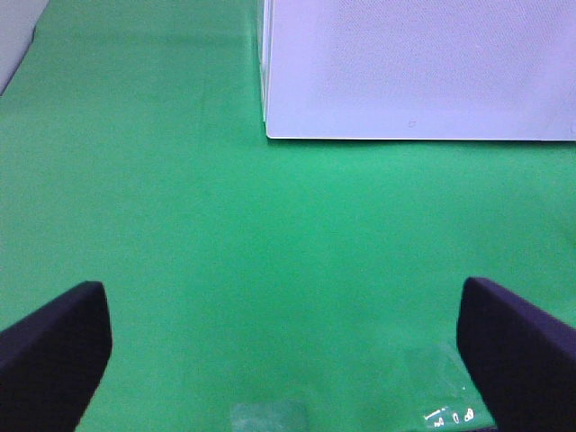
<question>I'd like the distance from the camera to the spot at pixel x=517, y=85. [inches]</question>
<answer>It's about 18.8 in away.</answer>
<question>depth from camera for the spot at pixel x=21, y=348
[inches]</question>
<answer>The spot at pixel x=21, y=348 sits about 3.3 in away.</answer>
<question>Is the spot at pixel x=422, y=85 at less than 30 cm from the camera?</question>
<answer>No</answer>
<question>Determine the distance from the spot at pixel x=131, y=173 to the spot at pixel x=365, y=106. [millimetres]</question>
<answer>Looks like 269 mm.</answer>
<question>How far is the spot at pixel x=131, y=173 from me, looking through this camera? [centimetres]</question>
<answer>It's roughly 49.6 cm from the lens.</answer>
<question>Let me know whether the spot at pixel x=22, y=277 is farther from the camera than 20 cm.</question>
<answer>Yes</answer>
